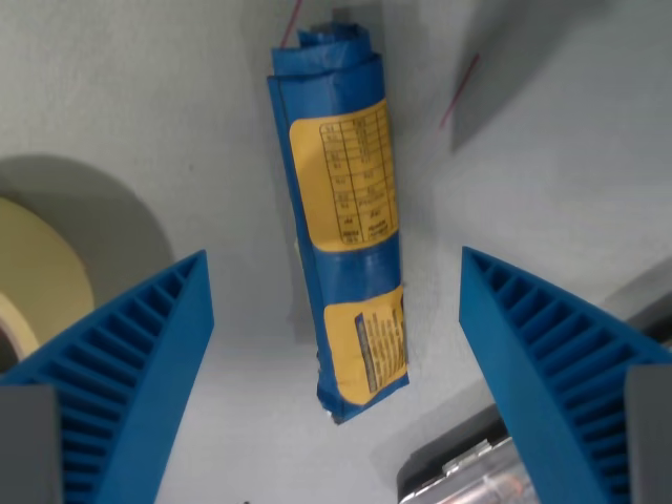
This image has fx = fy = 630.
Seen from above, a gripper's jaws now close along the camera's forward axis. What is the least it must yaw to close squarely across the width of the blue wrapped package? 83 deg
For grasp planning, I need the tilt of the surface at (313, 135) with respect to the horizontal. 18 deg
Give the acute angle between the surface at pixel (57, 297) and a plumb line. 0 deg
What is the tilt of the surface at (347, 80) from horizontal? 8 deg
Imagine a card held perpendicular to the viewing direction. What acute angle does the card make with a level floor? 25 deg
